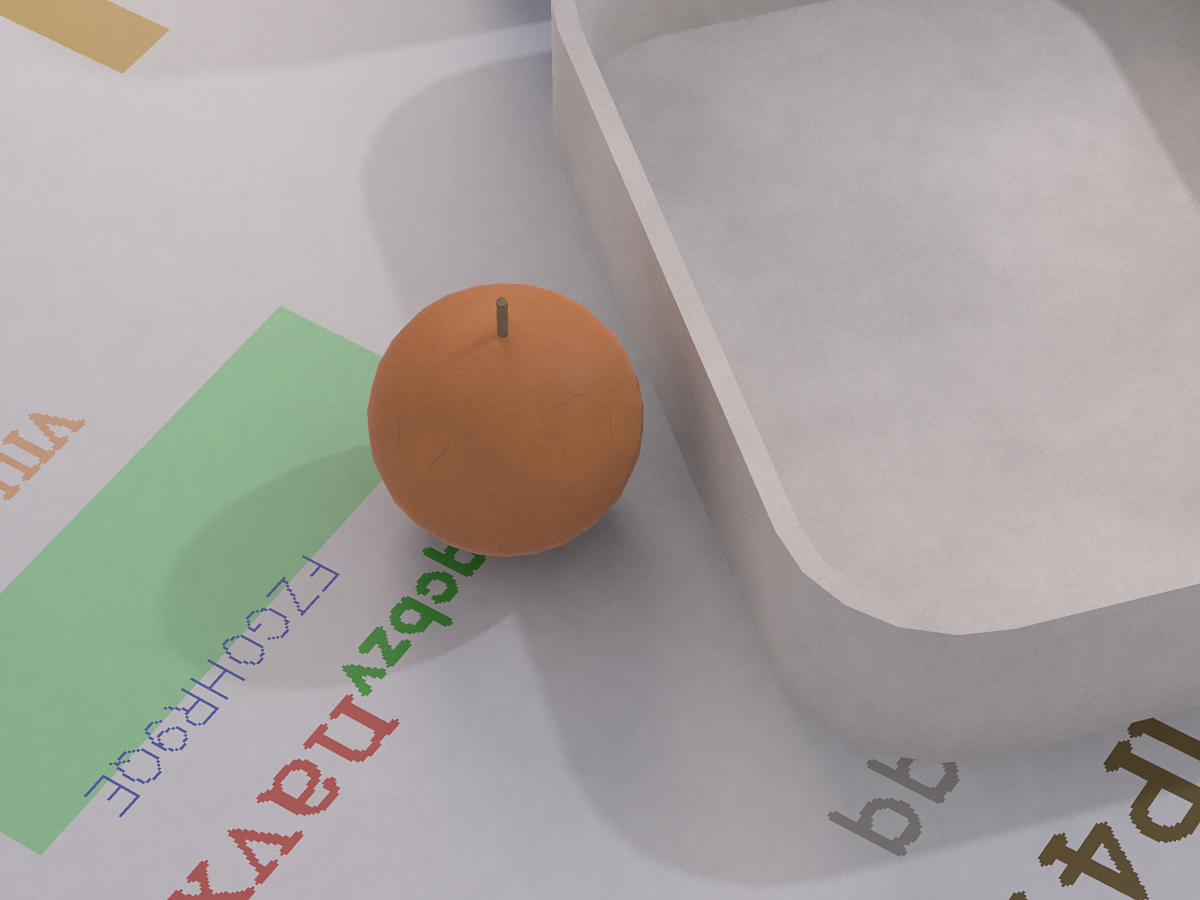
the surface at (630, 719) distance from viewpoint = 80 cm
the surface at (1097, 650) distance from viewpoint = 77 cm
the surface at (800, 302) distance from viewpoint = 87 cm
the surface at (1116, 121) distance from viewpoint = 91 cm
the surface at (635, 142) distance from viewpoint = 91 cm
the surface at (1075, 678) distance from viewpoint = 78 cm
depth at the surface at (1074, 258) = 88 cm
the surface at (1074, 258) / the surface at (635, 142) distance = 11 cm
